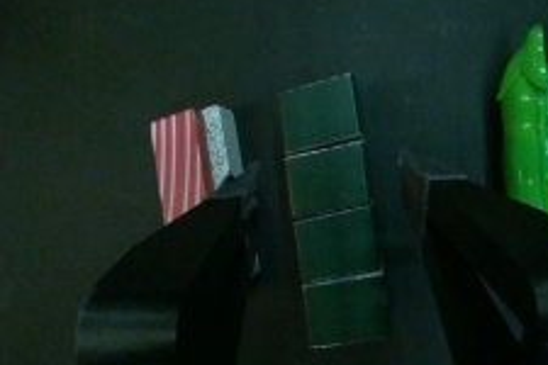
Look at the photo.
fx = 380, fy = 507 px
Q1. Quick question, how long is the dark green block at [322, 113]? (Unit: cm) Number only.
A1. 3.5

